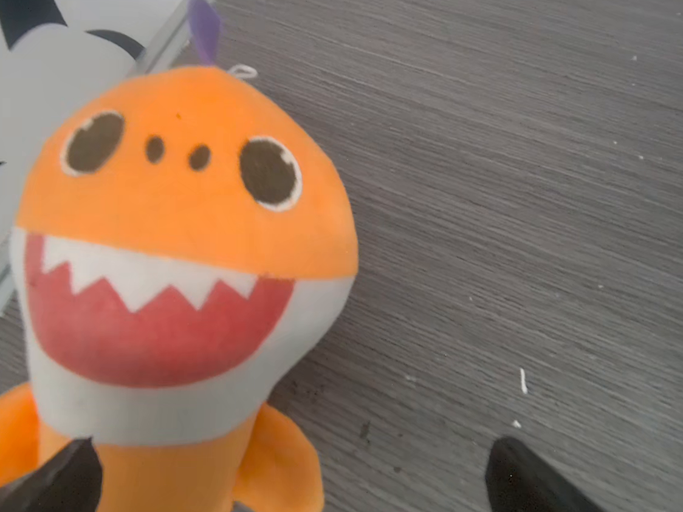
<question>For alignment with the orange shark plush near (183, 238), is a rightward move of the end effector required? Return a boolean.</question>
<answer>false</answer>
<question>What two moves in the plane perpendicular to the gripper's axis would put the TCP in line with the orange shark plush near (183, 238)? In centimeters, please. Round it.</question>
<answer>left 3 cm; up 4 cm</answer>
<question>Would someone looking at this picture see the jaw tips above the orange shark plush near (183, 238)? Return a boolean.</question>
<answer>false</answer>
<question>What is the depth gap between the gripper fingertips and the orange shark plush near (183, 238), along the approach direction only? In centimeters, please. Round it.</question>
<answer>4 cm</answer>
